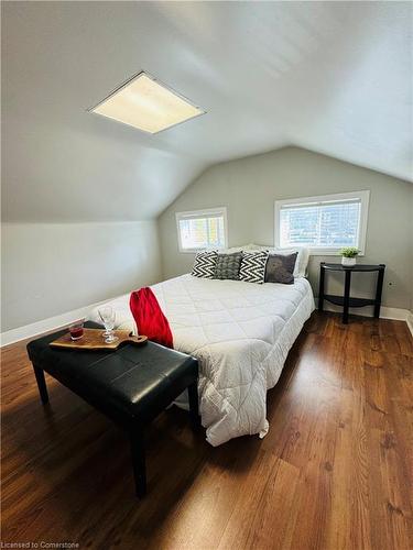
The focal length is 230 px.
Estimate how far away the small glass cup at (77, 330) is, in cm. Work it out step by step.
Opposite edges: (76, 321), (76, 340)
True size ~ 13.6 cm
Apparent size = 340 - 321 = 19 px
Distance = focal length * true size / apparent size = 230 * 13.6 / 19 = 164.6 cm
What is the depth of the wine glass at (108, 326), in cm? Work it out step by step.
Opposite edges: (105, 306), (113, 342)
True size ~ 31.5 cm
Apparent size = sqrt((113 - 105)**2 + (342 - 306)**2) = 37 px
Distance = focal length * true size / apparent size = 230 * 31.5 / 37 = 195.8 cm
